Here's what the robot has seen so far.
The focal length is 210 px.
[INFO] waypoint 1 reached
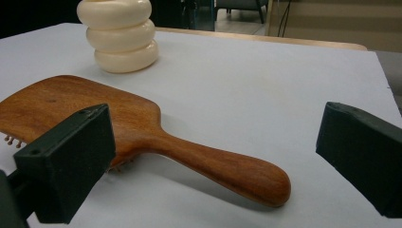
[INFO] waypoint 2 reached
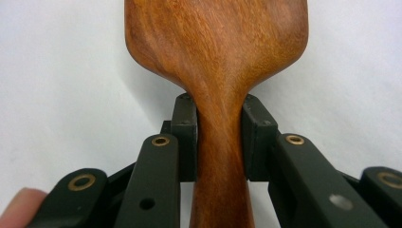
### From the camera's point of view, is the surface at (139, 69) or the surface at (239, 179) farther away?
surface at (139, 69)

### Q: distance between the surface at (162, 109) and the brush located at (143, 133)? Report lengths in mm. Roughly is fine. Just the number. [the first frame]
83

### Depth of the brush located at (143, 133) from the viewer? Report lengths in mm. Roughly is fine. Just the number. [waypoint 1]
154

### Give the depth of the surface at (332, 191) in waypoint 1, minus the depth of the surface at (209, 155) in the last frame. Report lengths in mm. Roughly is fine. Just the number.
53

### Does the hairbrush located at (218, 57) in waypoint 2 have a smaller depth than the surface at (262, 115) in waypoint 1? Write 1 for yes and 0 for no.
1

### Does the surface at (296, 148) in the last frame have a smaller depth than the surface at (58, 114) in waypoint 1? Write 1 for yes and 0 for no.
1

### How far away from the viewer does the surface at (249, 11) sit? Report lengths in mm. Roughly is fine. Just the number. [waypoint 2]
89

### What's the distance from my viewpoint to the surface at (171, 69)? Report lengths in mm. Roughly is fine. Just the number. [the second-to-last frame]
320

